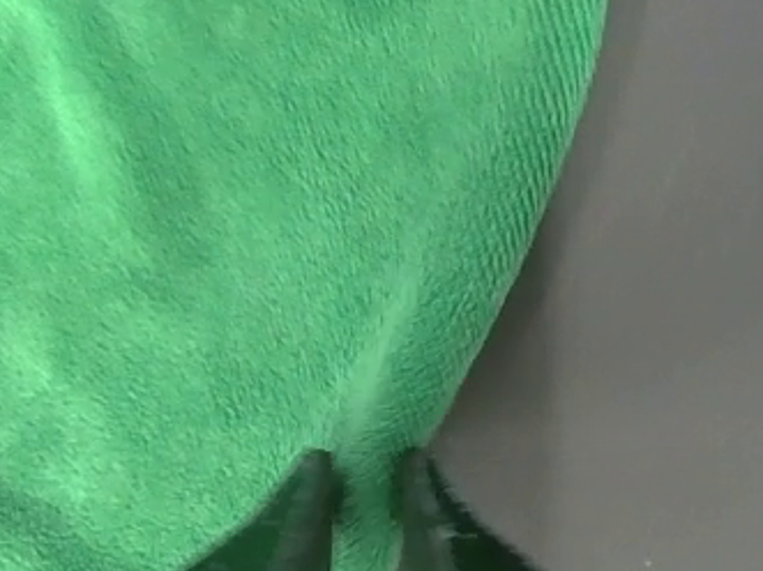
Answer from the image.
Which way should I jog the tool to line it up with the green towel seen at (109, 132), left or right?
left
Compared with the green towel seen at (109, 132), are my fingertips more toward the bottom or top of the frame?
bottom
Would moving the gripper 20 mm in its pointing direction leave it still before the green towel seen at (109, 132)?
yes
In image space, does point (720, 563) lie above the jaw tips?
no
